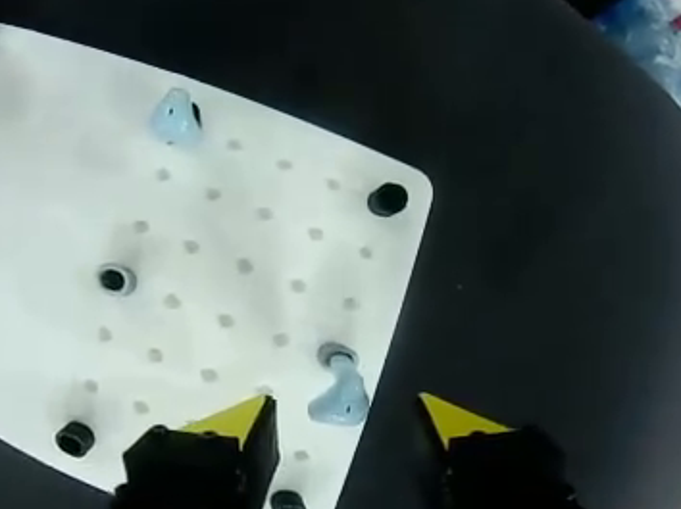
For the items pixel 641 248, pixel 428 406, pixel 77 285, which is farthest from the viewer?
pixel 641 248

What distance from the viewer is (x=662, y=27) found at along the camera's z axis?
923 millimetres

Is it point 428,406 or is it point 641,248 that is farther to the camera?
point 641,248

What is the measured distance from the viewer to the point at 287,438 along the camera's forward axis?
13.4 centimetres

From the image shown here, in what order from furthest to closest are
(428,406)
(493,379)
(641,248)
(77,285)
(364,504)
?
(641,248) → (493,379) → (364,504) → (77,285) → (428,406)

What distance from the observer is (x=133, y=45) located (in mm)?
137

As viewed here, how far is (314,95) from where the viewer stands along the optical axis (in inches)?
6.11

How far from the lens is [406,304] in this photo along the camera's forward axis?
0.156 m

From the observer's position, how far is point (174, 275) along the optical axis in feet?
0.425

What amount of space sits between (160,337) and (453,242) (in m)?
0.118

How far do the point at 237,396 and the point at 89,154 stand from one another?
0.102 meters

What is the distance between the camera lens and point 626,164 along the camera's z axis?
0.206m

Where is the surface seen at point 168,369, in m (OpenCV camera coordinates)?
(-0.059, 0.039, 0.126)

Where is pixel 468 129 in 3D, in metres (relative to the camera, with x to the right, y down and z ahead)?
(0.058, -0.057, 0.173)

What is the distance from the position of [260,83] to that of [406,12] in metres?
0.085

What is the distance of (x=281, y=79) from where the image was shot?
0.152 m

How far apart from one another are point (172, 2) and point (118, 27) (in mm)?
26

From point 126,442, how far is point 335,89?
0.519 feet

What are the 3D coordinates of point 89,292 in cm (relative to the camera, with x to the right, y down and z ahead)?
(-8.7, 1.3, 12.1)

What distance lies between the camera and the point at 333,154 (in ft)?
0.488

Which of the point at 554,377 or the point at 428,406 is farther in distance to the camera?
the point at 554,377

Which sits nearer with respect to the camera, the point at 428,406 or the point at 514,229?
the point at 428,406

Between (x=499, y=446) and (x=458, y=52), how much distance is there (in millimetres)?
175
